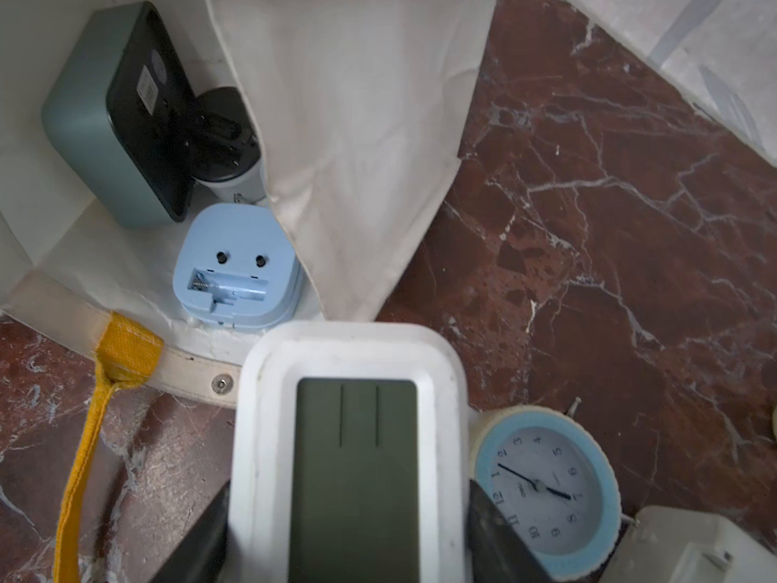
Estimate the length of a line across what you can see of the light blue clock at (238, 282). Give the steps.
Actual span: about 9.0 cm
Opposite edges: (232, 327), (250, 205)
Apparent span = sqrt((250 - 232)^2 + (327 - 205)^2) = 123 px
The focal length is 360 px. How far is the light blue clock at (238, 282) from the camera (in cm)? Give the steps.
Distance = focal length * actual span / apparent span = 360 * 9.0 / 123 = 26.3 cm
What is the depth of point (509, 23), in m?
0.41
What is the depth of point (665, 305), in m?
0.29
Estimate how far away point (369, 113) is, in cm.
16.8
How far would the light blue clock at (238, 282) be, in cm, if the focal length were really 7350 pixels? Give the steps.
Distance = focal length * actual span / apparent span = 7350 * 9.0 / 123 = 537.8 cm
